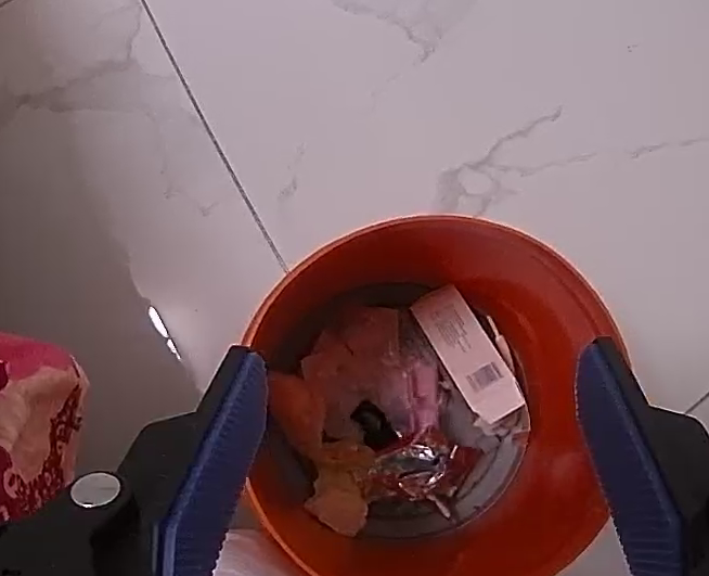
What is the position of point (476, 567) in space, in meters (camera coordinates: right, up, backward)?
(0.077, -0.190, -0.418)

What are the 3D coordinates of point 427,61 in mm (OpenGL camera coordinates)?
(76, 238, -674)

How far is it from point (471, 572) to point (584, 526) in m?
0.09

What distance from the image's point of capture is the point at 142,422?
0.60 m

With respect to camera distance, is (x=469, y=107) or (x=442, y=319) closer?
(x=442, y=319)

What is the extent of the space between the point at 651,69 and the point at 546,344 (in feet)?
1.37

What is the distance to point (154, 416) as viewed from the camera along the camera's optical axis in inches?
23.74

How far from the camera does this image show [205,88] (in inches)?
25.99

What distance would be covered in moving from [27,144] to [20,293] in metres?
0.16

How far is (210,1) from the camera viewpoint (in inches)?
26.79

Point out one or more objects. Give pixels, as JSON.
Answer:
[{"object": "orange trash bin", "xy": [528, 291]}]

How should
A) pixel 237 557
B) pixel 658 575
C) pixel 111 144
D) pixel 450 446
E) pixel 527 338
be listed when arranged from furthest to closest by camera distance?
pixel 111 144, pixel 450 446, pixel 527 338, pixel 237 557, pixel 658 575

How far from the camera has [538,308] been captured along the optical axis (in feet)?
1.42

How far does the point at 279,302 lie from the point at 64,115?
1.459 feet

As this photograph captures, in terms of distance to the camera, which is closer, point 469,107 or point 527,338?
point 527,338

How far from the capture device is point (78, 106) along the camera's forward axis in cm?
65.3

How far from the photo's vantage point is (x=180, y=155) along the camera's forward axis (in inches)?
25.44

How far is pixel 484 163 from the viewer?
0.66 metres
